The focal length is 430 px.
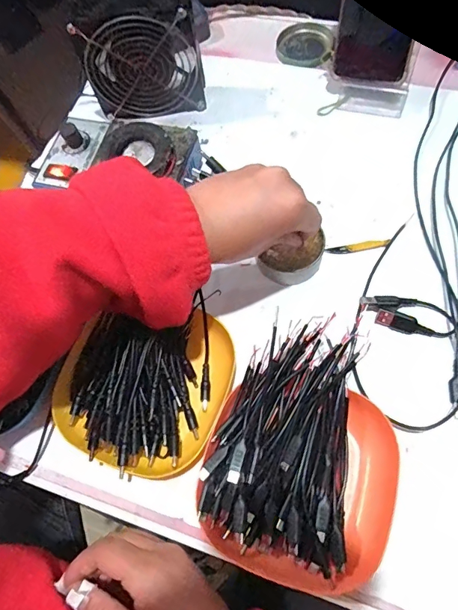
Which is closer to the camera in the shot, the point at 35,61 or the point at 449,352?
the point at 449,352

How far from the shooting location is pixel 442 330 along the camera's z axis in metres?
0.365

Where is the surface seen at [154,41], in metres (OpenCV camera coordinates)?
(-0.074, -0.261, 0.425)

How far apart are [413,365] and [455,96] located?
0.992 ft

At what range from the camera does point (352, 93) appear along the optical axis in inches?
18.57

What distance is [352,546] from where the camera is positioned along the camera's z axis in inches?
12.14

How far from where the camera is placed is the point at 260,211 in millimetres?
284

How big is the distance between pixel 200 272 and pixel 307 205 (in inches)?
3.50

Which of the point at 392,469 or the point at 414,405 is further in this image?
the point at 414,405

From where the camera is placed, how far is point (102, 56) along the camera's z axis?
43.1 cm

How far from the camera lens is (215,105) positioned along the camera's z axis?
1.628ft

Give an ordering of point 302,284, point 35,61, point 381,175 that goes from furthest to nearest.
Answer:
point 35,61 → point 381,175 → point 302,284

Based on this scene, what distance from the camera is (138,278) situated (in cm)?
26.2

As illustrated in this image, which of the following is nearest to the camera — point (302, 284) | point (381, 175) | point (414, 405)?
point (414, 405)

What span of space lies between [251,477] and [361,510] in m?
0.085

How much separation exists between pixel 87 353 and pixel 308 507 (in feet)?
0.721

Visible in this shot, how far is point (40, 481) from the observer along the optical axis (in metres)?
0.360

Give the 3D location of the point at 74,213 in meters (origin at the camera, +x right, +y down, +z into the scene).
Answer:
(-0.089, -0.053, 0.248)

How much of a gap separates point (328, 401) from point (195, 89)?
366 millimetres

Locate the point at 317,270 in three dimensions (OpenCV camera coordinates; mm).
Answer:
(83, -32, 403)

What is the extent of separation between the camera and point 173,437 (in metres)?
0.339

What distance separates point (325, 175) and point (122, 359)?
0.278 m

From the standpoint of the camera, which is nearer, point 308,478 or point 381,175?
point 308,478
